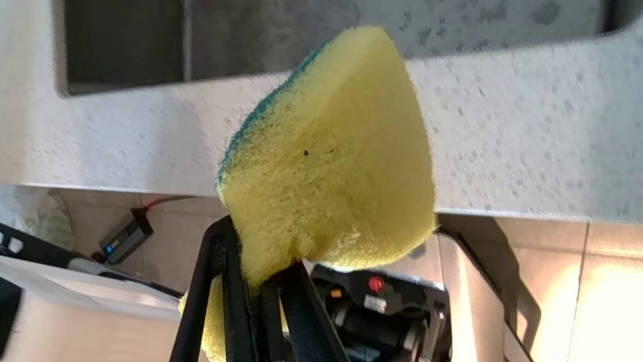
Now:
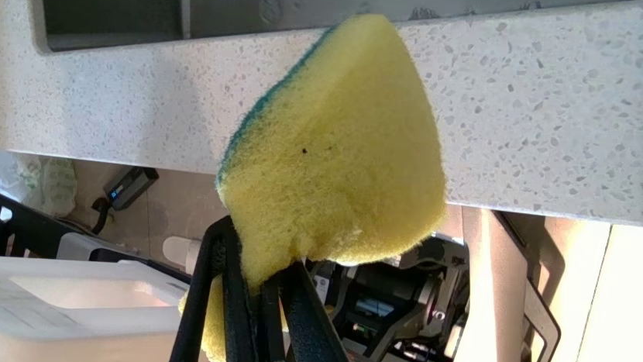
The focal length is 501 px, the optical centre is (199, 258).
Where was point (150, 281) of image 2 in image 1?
[154, 295]
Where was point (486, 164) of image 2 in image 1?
[445, 174]
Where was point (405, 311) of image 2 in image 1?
[391, 355]
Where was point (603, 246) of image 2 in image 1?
[574, 297]
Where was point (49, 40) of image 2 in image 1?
[69, 86]
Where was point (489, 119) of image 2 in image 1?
[445, 137]
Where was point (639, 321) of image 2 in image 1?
out of view
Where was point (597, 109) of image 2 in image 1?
[527, 125]
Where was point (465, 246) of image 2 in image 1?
[445, 291]
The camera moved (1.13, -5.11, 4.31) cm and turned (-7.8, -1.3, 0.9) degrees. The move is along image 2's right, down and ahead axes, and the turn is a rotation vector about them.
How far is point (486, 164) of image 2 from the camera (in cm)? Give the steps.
Same point in image 1: (445, 174)
Lens distortion: small
Without the rotation = (445, 174) rotated by (7.8, 1.3, -0.9) degrees = (466, 96)
Shift in y = 96 - 164 = -68 px
Pixels from centre = 96 - 258 = -162 px
Depth = (focal length · move down - pixels from centre · move ahead) / shift = (501 · (-5.11) - (-162) · 4.31) / (-68) = (-2560.11 - (-698.22)) / (-68) = -1861.89 / (-68) = 27.4 cm
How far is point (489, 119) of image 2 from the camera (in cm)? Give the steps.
Same point in image 1: (445, 137)
Lens distortion: small
Without the rotation = (445, 137) rotated by (7.8, 1.3, -0.9) degrees = (468, 56)
Shift in y = 56 - 119 = -63 px
Pixels from centre = 56 - 258 = -202 px
Depth = (focal length · move down - pixels from centre · move ahead) / shift = (501 · (-5.11) - (-202) · 4.31) / (-63) = (-2560.11 - (-870.62)) / (-63) = -1689.49 / (-63) = 26.8 cm
